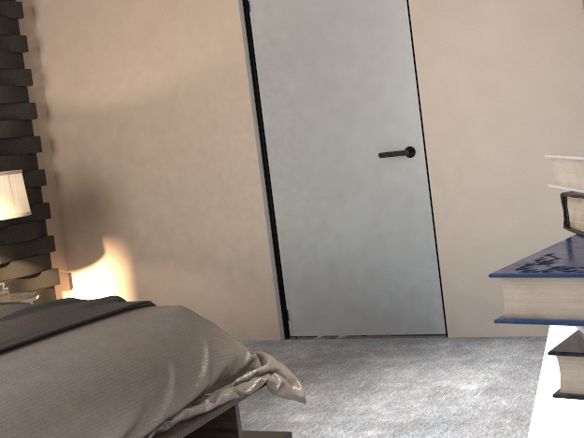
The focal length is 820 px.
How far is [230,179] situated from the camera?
15.5ft

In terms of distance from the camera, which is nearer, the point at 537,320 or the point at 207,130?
the point at 537,320

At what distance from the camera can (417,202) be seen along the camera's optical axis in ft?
13.9

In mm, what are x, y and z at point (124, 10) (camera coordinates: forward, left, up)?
(4938, 962, 1217)

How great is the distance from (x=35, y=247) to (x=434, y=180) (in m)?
2.45

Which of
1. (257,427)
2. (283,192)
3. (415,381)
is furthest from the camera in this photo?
(283,192)

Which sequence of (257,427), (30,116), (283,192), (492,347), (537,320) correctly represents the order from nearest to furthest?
(537,320), (257,427), (492,347), (283,192), (30,116)

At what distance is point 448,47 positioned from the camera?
3.96 meters

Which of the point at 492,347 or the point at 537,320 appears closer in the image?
the point at 537,320

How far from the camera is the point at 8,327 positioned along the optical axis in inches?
106

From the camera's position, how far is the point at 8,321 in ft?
9.14

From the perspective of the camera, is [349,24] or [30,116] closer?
[349,24]

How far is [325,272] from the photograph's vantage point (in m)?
4.56

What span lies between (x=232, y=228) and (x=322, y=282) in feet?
2.01

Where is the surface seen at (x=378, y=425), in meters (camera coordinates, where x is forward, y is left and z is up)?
(3.12, -0.33, -0.77)

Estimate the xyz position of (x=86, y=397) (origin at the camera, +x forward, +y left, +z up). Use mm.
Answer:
(2383, 543, -477)

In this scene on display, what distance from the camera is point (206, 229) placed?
486 cm

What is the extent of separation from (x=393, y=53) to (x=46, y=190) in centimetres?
240

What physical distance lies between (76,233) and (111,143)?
64 cm

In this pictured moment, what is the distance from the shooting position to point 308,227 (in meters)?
4.58

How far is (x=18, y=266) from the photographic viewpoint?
16.5 feet

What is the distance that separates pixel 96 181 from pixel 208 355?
2649 millimetres

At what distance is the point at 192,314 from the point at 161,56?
2294 millimetres
